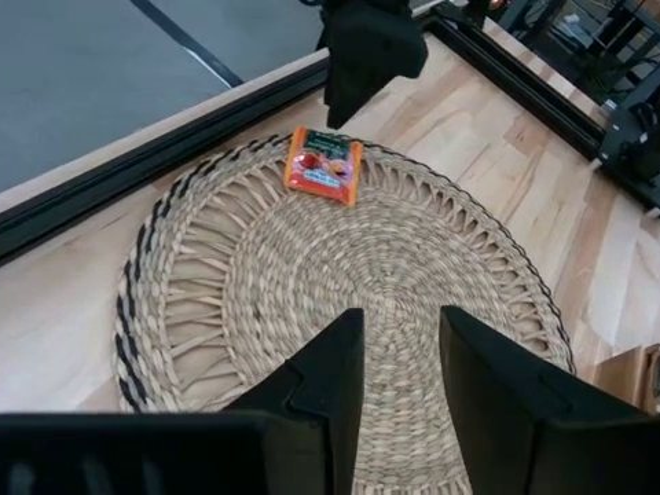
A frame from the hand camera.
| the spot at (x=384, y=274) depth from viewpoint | 36.8 cm. |
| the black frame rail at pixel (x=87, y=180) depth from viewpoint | 31.5 cm. |
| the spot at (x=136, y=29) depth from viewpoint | 174.0 cm. |
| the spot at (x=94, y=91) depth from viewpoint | 150.4 cm. |
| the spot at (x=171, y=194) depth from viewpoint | 34.1 cm. |
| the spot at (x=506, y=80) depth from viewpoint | 63.3 cm. |
